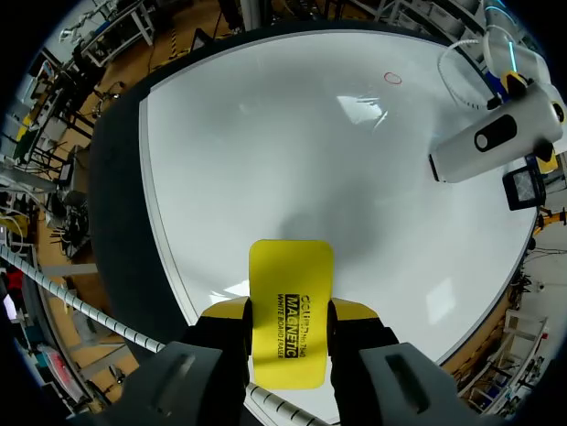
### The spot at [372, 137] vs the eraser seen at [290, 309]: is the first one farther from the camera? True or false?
true

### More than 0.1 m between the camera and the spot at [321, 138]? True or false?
true

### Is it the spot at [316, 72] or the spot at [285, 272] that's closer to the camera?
the spot at [285, 272]

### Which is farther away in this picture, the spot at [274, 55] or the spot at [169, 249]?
the spot at [274, 55]

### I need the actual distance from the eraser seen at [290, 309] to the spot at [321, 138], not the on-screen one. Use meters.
0.169 m

